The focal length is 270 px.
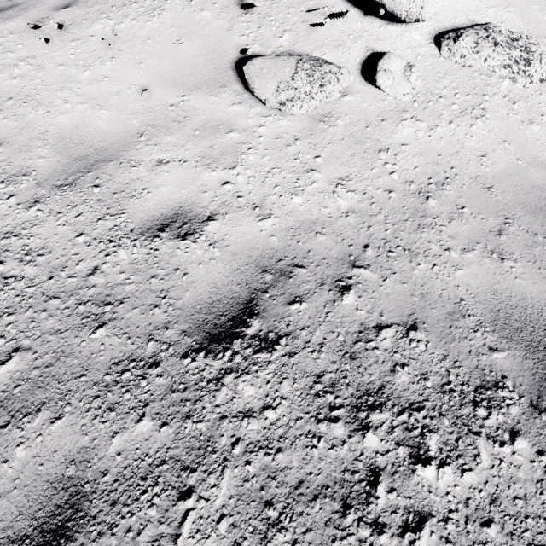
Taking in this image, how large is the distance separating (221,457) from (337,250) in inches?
63.5

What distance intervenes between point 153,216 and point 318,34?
3024 millimetres

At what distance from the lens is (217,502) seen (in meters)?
1.37

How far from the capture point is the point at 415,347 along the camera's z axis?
69.6 inches

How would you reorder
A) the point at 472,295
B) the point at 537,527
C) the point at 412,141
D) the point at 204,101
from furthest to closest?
the point at 204,101 → the point at 412,141 → the point at 472,295 → the point at 537,527

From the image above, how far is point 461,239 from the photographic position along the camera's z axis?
226 cm

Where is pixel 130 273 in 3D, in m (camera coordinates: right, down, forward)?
(-1.12, 0.00, 2.16)

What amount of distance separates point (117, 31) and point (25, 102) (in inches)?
60.5

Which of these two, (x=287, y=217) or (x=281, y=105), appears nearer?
(x=287, y=217)

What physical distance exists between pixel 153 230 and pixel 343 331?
1748 mm

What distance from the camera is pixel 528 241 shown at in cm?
224

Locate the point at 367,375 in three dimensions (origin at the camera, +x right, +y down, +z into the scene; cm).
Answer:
(58, 63, 168)

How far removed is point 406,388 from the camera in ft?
5.36

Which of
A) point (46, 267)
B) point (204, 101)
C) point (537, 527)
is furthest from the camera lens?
point (204, 101)

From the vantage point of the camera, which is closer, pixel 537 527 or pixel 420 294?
pixel 537 527

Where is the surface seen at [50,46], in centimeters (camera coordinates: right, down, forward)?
(-283, -288, 347)

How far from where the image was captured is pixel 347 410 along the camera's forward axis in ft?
5.18

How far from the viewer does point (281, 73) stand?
2.86 m

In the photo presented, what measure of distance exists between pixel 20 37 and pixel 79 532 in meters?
5.38

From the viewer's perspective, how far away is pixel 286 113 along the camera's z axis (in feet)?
9.80

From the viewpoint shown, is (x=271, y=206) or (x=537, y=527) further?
(x=271, y=206)

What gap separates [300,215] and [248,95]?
171cm

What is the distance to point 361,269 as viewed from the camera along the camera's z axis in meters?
2.12
